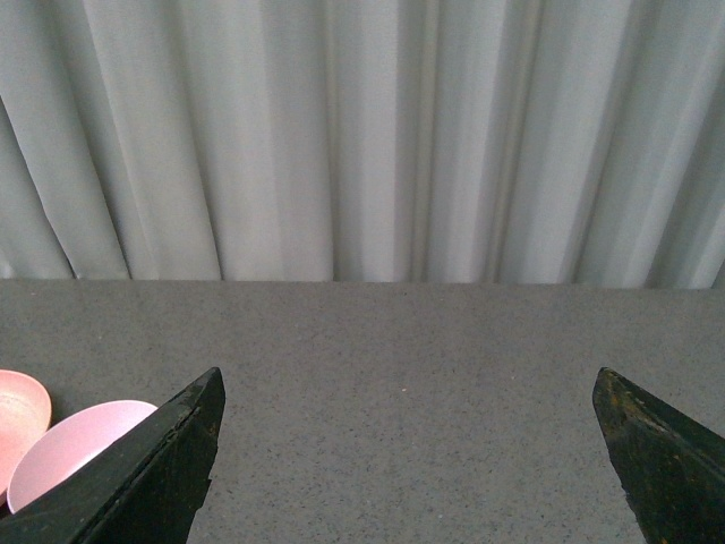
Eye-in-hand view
Prompt: What distance is pixel <637, 119> from the camera at? I need it in mm. Answer in a sentence.
Response: Judging by eye, pixel <637, 119> is 605 mm from the camera.

Prompt: Give the depth of pixel <386, 314> relative to the camera. I need it in mm. Answer in a sentence.
Response: Judging by eye, pixel <386, 314> is 623 mm from the camera.

Prompt: Estimate the distance between the camera and pixel <435, 162>. I need it in mm. Answer in a sentence.
Response: Looking through the camera, pixel <435, 162> is about 645 mm away.

Prompt: Pixel <435, 162> and pixel <637, 119>: distance? I need it in mm. Answer in a sentence.
Response: From pixel <435, 162> to pixel <637, 119> it is 275 mm.

Prompt: Range to pixel <280, 496>? I need it in mm. Answer in a sentence.
Response: The distance between the lens and pixel <280, 496> is 390 mm.

Prompt: What's the straight distance from pixel <534, 175> over to pixel <280, 496>? I need it in mm. Answer in a sentence.
Response: From pixel <534, 175> to pixel <280, 496> it is 530 mm.

Prompt: i need the depth for pixel <363, 472>
I need it in mm. Answer in a sentence.
Response: Pixel <363, 472> sits 410 mm from the camera.

